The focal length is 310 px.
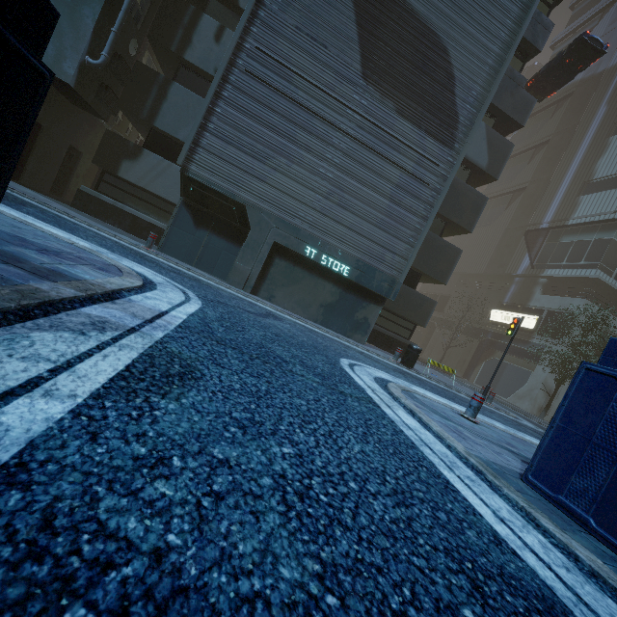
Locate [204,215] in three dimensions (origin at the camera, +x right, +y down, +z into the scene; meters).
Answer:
(-3.90, -3.50, 11.60)

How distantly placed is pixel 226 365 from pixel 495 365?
3315 centimetres

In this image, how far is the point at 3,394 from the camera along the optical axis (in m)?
1.30

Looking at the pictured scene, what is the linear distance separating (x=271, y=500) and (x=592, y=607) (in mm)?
2042

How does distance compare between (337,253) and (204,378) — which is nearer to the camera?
(204,378)

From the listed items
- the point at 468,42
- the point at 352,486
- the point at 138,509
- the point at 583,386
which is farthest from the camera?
the point at 468,42

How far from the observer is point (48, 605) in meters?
0.73

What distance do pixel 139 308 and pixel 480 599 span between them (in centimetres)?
357

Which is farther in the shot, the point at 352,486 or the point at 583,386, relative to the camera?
the point at 583,386

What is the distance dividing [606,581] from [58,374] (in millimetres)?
3817

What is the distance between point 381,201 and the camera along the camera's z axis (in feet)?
39.2

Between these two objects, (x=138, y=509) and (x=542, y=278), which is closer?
(x=138, y=509)

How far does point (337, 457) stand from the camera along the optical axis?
215 centimetres

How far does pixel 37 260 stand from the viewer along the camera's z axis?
338 cm

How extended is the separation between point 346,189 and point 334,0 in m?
6.30

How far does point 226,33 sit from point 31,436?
666 inches

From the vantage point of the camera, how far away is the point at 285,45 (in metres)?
10.6

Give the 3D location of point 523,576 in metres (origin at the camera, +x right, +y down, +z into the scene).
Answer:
(1.24, 1.55, 1.78)

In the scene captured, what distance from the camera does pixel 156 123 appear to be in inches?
505

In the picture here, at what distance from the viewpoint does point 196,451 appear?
1.52m

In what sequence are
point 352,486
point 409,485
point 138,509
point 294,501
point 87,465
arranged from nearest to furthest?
point 138,509
point 87,465
point 294,501
point 352,486
point 409,485

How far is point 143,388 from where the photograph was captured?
1860 mm

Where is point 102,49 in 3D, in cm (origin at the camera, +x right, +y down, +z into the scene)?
(-776, -976, 1163)
